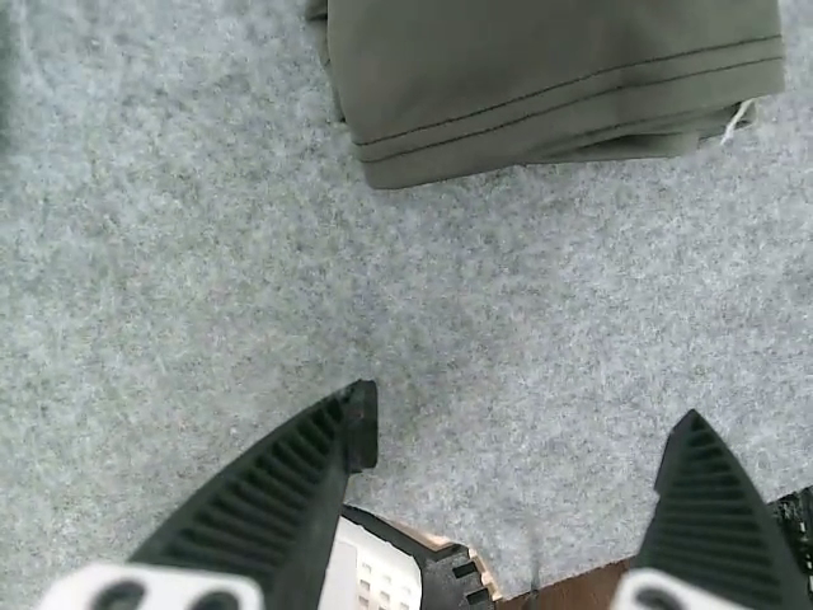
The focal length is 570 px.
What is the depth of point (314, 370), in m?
0.245
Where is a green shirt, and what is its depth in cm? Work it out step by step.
Position in the image: (545, 71)
Endpoints: (334, 94), (769, 94)
Apparent size = 769 − 334 = 435 px
Real size ≈ 14.0 cm
Distance from the camera = focal length × real size ÷ apparent size = 570 × 14.0 ÷ 435 = 18.3 cm
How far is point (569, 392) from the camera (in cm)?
25.2
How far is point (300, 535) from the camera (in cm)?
8.9
